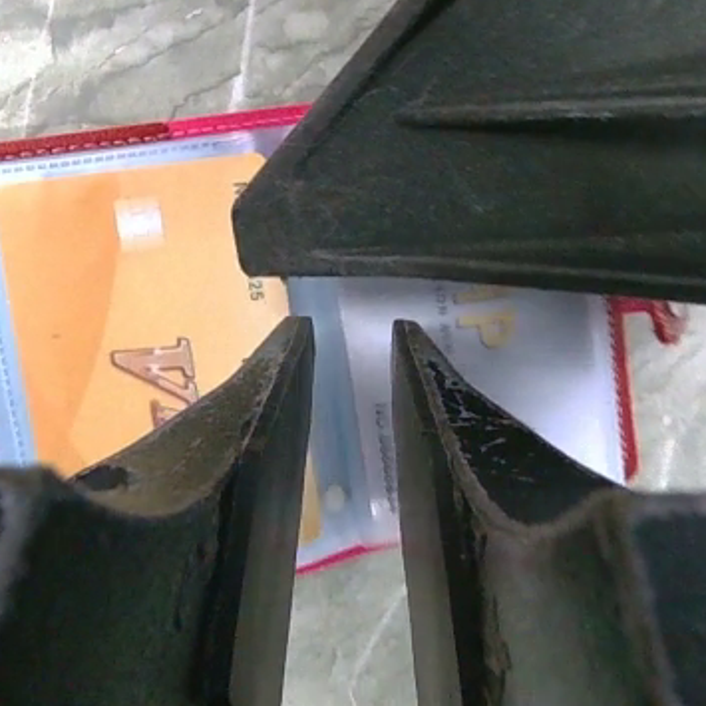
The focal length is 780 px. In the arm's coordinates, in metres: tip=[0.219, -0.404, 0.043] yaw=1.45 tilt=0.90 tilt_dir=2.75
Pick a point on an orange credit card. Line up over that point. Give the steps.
Orange credit card: at (136, 311)
Spot straight below the gripper: (342, 330)
Error right in the picture ~ -0.042 m
Error up in the picture ~ 0.005 m
Picture right, in the arm's axes = (cos(yaw), sin(yaw)) = (cos(1.45), sin(1.45)) = (0.121, 0.993)
Picture up, in the arm's axes = (-sin(yaw), cos(yaw)) = (-0.993, 0.121)
Move = error right * picture right + error up * picture up = -0.042 * (0.121, 0.993) + 0.005 * (-0.993, 0.121) = (-0.010, -0.041) m
Target = tip + move = (0.219, -0.404) + (-0.010, -0.041) = (0.209, -0.445) m
Distance to move = sqrt((-0.010)**2 + (-0.041)**2) = 0.042 m
Lined up already (within 0.02 m)? 0.042 >= 0.02, so no
